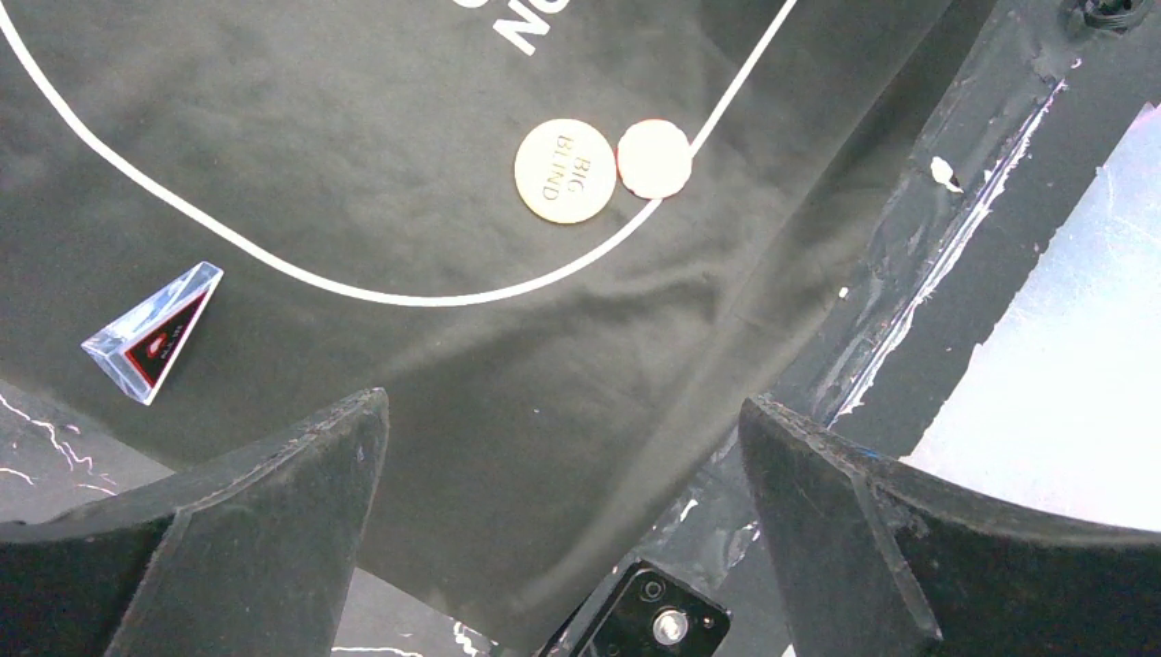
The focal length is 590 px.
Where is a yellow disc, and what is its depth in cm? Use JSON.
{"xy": [566, 160], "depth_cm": 29.3}
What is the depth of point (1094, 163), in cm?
35.1
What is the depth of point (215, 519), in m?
0.079
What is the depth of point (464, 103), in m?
0.285
